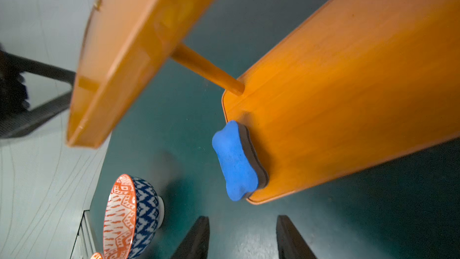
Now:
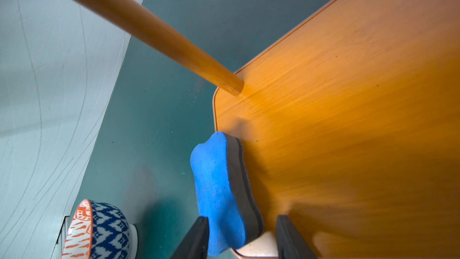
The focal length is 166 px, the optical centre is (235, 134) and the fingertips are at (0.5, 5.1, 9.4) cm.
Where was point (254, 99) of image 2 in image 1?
[253, 97]
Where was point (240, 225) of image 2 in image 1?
[253, 176]
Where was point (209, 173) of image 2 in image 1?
[228, 148]
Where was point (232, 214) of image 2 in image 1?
[247, 171]
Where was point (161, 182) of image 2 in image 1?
[180, 161]
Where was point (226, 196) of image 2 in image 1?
[242, 160]
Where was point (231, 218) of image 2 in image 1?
[246, 174]
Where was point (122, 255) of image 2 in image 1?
[155, 224]
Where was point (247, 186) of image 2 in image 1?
[254, 154]
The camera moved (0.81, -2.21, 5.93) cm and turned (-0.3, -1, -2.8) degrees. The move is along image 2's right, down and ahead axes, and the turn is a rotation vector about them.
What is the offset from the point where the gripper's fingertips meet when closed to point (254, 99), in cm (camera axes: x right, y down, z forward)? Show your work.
Same point in image 1: (253, 97)
Lens distortion: small
Corrected for the turn = (253, 97) rotated by (0.3, 1, 2.8) degrees = (258, 97)
Disparity in x = 258 − 254 = 4 px, too small to triangulate
Depth by eye ≈ 13.9 cm
Right of the camera ≈ 1.6 cm
Down from the camera ≈ -2.7 cm
Offset = (right, down, depth) − fingertips = (1.6, -2.7, 13.9) − (0.5, 5.1, 9.4) = (1.1, -7.8, 4.5) cm
If I closed now, would that point be between the fingertips? no
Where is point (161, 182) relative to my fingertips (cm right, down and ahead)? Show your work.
Same point in image 1: (180, 161)
Lens distortion: small, but non-square pixels can throw off triangulation
Depth by eye ≈ 21.0 cm
Right of the camera ≈ -9.4 cm
Down from the camera ≈ 5.7 cm
Offset = (right, down, depth) − fingertips = (-9.4, 5.7, 21.0) − (0.5, 5.1, 9.4) = (-9.9, 0.6, 11.6) cm
If I closed now, would that point be between the fingertips? no
